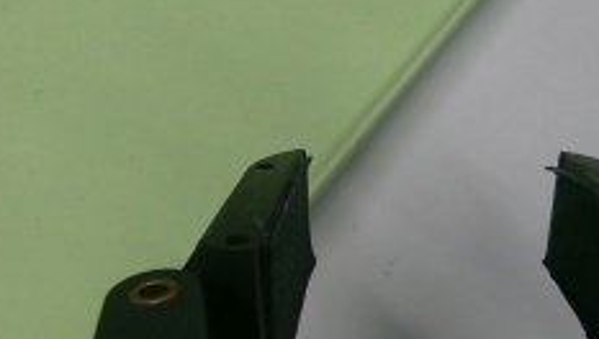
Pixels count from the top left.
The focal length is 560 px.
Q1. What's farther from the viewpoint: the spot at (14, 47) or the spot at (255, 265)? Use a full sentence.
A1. Between the spot at (14, 47) and the spot at (255, 265), the greater distance from the camera belongs to the spot at (14, 47).

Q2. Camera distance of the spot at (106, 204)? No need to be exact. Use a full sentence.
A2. The range from the camera to the spot at (106, 204) is 15 centimetres.

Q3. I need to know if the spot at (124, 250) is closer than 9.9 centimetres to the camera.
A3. No.

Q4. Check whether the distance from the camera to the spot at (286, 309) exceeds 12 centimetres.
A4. No.

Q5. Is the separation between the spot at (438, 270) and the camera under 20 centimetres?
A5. Yes.

